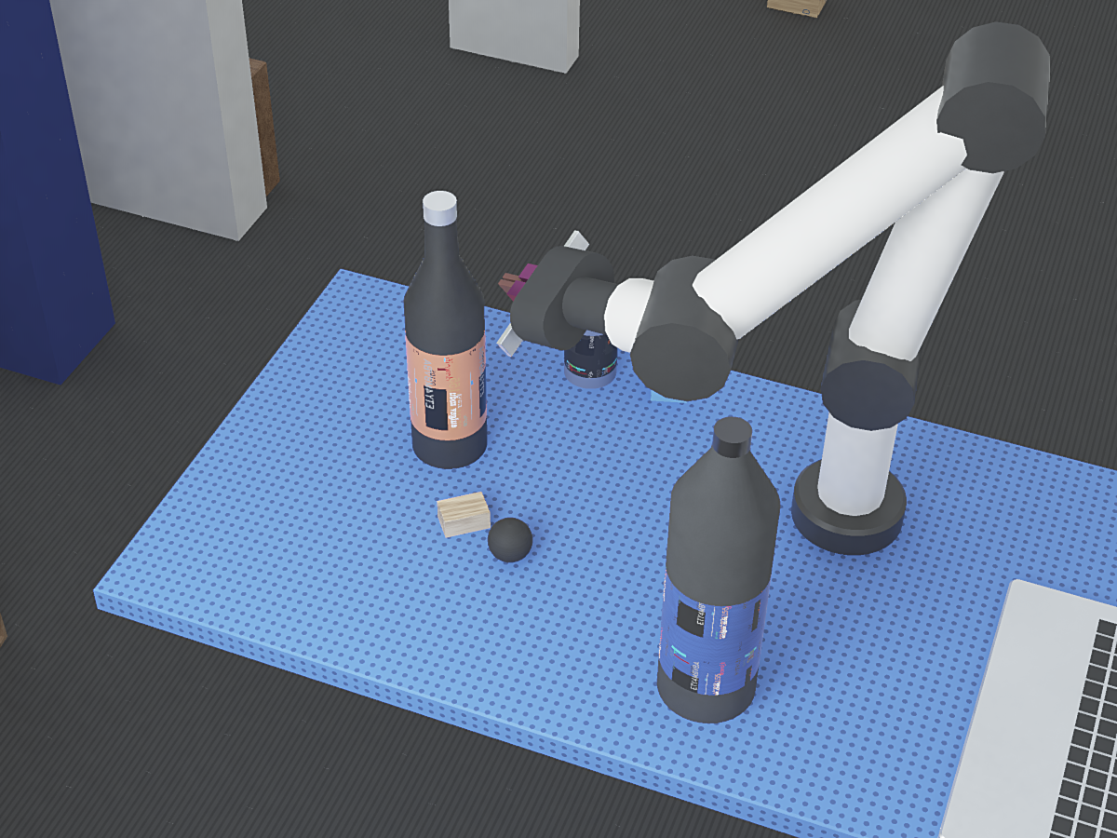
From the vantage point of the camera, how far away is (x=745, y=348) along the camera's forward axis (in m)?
3.322

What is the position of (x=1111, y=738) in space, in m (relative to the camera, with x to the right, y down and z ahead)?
(0.475, 0.274, 1.557)

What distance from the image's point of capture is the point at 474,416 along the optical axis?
177.0 cm

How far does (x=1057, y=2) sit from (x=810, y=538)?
113.53 inches

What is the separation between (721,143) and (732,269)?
240.1cm

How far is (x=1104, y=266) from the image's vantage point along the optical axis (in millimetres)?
3510

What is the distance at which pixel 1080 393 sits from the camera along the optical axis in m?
3.243

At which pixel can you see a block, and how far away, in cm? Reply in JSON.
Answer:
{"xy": [464, 514], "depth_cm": 172.7}

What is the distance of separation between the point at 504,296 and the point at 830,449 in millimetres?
1797

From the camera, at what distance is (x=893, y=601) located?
1.684m

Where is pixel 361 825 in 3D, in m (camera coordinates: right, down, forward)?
(-0.278, 0.574, 2.563)

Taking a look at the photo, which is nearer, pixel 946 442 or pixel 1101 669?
pixel 1101 669

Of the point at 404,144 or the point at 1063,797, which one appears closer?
the point at 1063,797

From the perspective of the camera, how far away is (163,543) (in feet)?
5.665

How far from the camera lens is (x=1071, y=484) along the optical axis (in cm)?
179.8

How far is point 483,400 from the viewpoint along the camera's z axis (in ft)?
5.822

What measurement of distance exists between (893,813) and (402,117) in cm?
260.9
